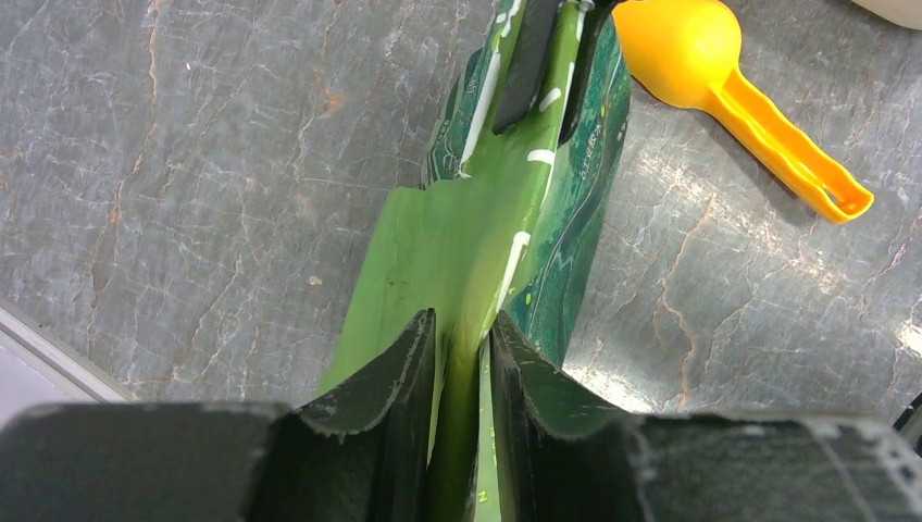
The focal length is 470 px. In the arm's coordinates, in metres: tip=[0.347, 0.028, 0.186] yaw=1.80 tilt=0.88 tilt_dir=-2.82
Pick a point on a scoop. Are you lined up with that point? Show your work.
Scoop: at (680, 35)
Where the gripper would land if lowered vertically: (463, 320)
Gap right in the image ≈ 0.112 m
Gap up in the image ≈ 0.150 m
Image right, in the arm's axes = (cos(yaw), sin(yaw)) = (cos(1.80), sin(1.80)) = (-0.227, 0.974)
Image up, in the arm's axes = (-sin(yaw), cos(yaw)) = (-0.974, -0.227)
Move = gap right × image right + gap up × image up = 0.112 × (-0.227, 0.974) + 0.150 × (-0.974, -0.227) = (-0.172, 0.075) m
Goal = tip + move = (0.347, 0.028) + (-0.172, 0.075) = (0.175, 0.103) m
Length of the move = √((-0.172)² + 0.075²) = 0.188 m
Lined up (within 0.02 m)? 0.188 ≥ 0.02, so no
